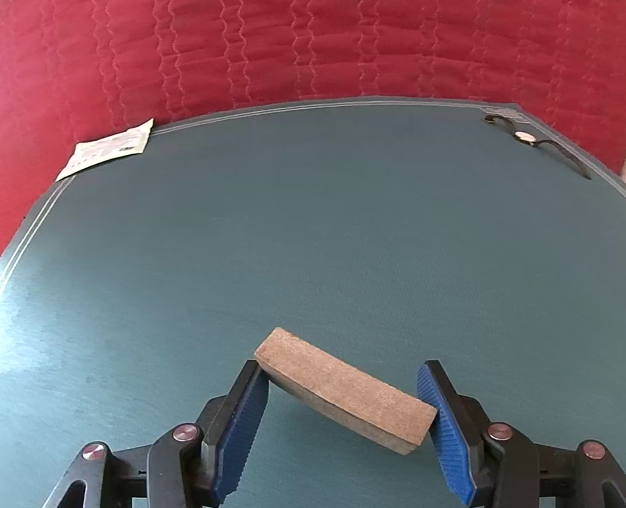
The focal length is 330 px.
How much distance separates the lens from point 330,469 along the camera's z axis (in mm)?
118

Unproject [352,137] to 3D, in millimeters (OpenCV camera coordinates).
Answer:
(42, -131, 360)

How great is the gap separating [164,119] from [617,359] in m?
0.591

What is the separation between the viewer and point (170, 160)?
0.352 meters

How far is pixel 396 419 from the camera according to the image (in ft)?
0.284

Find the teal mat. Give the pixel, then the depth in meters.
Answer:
(344,224), 0.239 meters

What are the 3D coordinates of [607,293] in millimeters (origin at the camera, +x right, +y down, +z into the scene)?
(212, 24, 173)

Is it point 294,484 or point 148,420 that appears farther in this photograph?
point 148,420

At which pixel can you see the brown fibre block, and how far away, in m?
(344, 395), 0.093 m

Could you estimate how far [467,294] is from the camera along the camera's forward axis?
7.24 inches

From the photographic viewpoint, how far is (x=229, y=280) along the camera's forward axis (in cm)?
20.3

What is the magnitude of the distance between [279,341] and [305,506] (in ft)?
0.234

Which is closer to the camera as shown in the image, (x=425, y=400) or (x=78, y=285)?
(x=425, y=400)

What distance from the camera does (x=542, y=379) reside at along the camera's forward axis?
0.445 feet

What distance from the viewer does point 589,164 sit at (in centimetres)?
33.1

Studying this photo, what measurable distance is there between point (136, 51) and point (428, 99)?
46.5 centimetres

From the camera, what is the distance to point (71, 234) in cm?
26.4

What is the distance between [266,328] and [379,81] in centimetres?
45.2

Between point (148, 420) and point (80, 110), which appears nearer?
point (148, 420)
